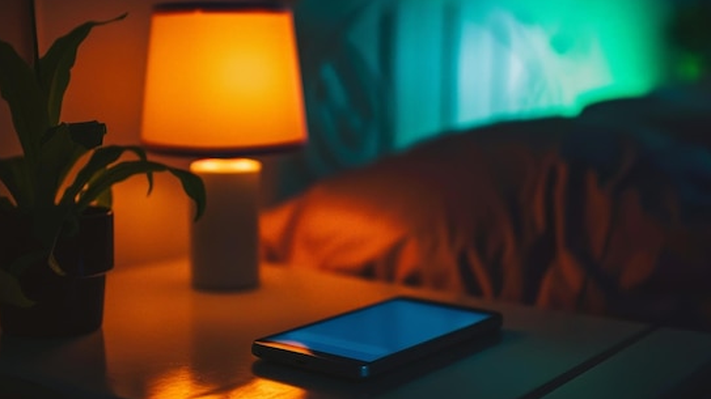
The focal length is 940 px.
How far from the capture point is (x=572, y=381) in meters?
0.82

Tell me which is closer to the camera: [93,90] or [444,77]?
[93,90]

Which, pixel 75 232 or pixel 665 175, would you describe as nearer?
pixel 75 232

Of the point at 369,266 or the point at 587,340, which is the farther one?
the point at 369,266

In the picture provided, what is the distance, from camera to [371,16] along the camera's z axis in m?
1.60

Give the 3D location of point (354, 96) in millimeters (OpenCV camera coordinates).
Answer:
(-2, -179, 1618)

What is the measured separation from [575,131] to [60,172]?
0.62 metres

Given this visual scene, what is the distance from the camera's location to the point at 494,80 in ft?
5.00

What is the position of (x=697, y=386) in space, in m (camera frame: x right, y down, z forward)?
(0.31, 0.17, 0.85)

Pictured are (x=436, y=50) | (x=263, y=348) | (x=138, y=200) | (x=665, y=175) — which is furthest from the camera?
(x=436, y=50)

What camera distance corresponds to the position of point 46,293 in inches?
36.1

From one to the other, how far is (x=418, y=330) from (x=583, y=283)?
269 mm

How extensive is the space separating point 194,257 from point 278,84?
241 millimetres

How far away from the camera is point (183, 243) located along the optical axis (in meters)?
1.41

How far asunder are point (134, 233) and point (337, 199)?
11.4 inches

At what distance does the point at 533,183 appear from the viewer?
1156 mm

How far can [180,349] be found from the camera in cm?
90

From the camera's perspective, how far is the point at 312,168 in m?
1.64

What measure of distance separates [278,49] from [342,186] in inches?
8.9

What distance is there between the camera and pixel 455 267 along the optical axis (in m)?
1.17

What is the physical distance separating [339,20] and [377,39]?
73 mm

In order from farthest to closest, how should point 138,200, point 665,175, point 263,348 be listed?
point 138,200
point 665,175
point 263,348

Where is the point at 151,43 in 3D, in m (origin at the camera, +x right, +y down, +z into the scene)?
(-0.25, -0.19, 1.16)
